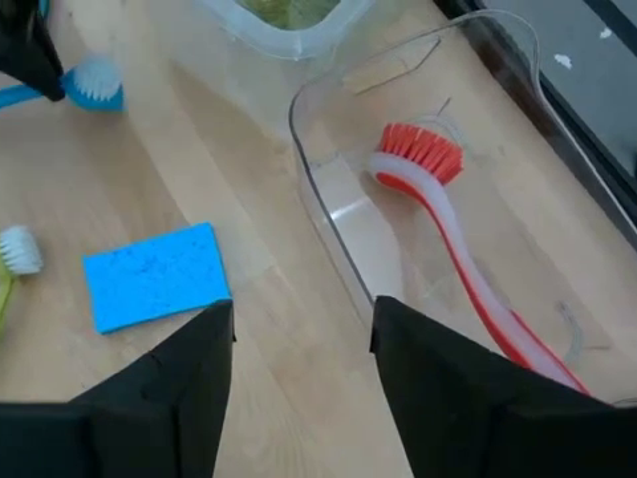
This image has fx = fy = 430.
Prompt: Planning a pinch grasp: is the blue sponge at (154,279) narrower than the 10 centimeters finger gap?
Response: yep

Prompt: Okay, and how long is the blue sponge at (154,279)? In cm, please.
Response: Best guess, 10.3 centimeters.

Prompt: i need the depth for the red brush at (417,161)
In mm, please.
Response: Depth: 312 millimeters.

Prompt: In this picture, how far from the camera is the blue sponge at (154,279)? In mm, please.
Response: The blue sponge at (154,279) sits about 326 millimeters away.

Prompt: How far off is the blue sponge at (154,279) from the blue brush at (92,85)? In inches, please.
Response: ~6.5 inches

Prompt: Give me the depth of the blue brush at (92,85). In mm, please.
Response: Roughly 342 millimeters from the viewpoint.

